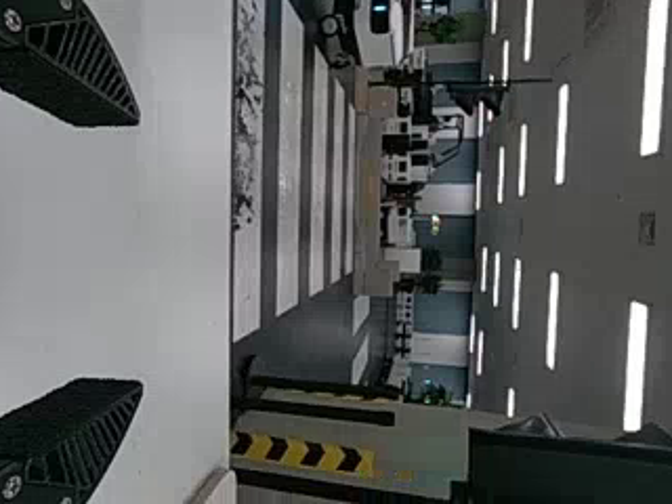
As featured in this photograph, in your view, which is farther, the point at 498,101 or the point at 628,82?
the point at 498,101

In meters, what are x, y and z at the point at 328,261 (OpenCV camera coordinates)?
(-0.090, 0.102, 4.918)

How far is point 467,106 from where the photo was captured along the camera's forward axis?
251.06 inches

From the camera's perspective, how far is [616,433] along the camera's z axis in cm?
261.9

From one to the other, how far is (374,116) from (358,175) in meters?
0.945

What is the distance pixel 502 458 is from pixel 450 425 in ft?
4.142

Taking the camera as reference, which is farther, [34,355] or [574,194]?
[574,194]

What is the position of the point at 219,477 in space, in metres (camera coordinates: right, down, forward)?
(-0.147, 0.284, 0.563)

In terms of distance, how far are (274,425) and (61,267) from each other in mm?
2331

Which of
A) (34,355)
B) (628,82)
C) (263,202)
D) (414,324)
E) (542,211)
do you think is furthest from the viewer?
(414,324)

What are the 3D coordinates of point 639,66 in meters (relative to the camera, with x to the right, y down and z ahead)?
(2.539, -1.564, 3.963)

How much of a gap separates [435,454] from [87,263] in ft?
7.739

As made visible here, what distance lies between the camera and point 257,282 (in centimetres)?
281.4

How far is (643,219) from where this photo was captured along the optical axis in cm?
375.5

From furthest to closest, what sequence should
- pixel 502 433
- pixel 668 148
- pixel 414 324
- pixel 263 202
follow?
pixel 414 324, pixel 668 148, pixel 263 202, pixel 502 433

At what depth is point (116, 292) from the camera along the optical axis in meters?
0.382

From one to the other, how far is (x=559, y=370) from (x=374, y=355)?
4773mm

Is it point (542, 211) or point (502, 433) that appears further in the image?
point (542, 211)

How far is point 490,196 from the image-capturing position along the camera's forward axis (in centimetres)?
1133.7

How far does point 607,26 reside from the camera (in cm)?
465.0

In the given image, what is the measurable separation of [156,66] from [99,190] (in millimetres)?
148

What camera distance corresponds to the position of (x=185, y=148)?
19.03 inches

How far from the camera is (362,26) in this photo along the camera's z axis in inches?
161.17
